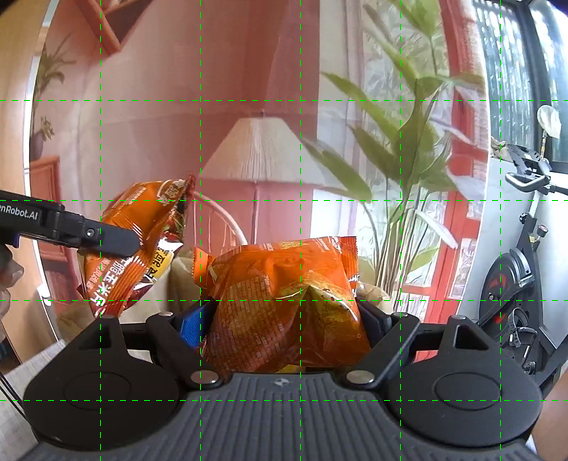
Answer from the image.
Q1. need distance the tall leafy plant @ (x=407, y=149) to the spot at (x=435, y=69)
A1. 7.5 inches

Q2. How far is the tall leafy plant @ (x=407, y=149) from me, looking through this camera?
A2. 17.3 inches

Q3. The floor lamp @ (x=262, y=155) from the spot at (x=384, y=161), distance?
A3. 9.0 inches

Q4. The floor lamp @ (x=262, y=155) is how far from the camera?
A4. 18.4 inches

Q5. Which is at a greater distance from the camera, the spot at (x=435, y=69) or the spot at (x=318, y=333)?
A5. the spot at (x=435, y=69)

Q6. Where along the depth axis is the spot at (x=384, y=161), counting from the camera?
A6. 17.8 inches

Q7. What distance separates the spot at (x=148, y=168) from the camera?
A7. 19.3 inches

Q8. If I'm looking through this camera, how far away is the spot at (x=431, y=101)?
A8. 15.9 inches

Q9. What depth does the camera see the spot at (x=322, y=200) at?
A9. 19.1 inches

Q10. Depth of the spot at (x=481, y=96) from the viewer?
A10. 15.1 inches

